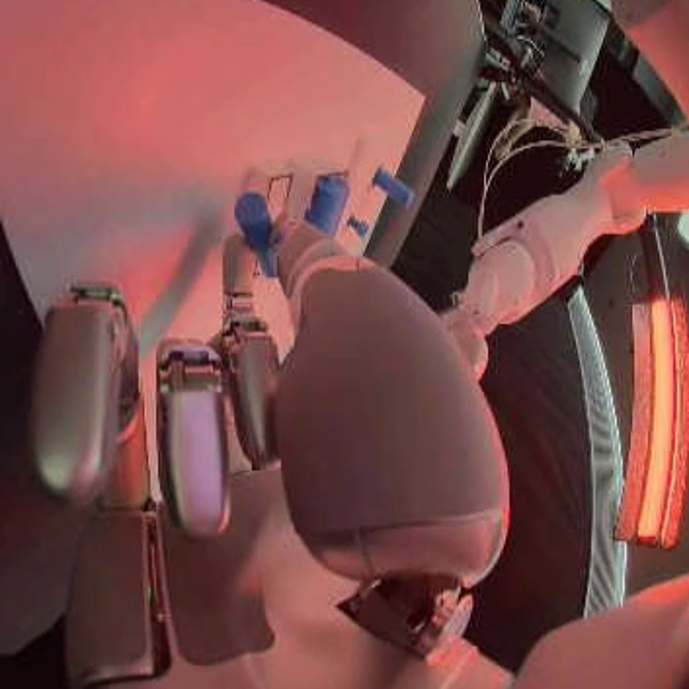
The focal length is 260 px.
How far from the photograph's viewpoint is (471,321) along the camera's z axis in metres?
0.351

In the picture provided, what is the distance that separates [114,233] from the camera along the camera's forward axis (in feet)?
0.223

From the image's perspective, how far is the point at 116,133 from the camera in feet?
0.164

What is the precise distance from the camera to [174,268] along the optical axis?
10.5 centimetres

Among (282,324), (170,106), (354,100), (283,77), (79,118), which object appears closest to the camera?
(79,118)

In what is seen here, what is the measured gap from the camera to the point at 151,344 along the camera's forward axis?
0.116 metres

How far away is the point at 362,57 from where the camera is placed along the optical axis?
13.5 cm

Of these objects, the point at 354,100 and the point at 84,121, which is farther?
the point at 354,100

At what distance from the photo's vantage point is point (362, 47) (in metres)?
0.129

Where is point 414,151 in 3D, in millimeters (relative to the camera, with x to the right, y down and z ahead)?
(118, -233, 356)

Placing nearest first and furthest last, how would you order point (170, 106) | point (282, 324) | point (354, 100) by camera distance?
point (170, 106) → point (354, 100) → point (282, 324)

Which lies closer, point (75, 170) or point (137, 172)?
point (75, 170)

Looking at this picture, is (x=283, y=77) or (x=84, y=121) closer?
(x=84, y=121)

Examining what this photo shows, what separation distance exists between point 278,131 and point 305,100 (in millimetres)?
24

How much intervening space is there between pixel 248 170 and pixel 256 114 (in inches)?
0.97

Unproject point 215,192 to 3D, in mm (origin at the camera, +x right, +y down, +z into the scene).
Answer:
(-59, -58, 103)

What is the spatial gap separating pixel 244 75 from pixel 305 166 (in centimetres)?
7.5

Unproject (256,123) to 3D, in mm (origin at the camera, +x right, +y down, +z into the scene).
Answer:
(-39, -85, 101)

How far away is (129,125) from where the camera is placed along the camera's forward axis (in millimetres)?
53

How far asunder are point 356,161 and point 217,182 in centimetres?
14.4

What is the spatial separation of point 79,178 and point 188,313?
0.090 m

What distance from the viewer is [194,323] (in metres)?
0.140

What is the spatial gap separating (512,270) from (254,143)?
36.0 cm
